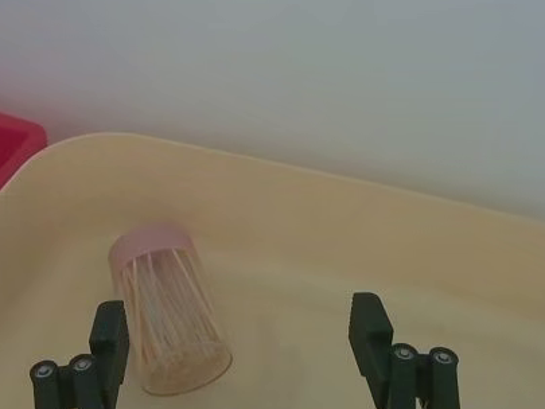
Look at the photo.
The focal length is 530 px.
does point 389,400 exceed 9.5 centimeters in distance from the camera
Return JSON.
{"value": true}
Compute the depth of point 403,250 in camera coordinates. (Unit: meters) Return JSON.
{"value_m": 0.326}
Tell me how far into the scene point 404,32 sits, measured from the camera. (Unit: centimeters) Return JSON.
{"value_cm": 27.9}
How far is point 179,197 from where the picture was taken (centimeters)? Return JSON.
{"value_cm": 31.7}
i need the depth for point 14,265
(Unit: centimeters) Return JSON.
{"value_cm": 26.8}
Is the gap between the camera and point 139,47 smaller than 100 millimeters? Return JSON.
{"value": false}
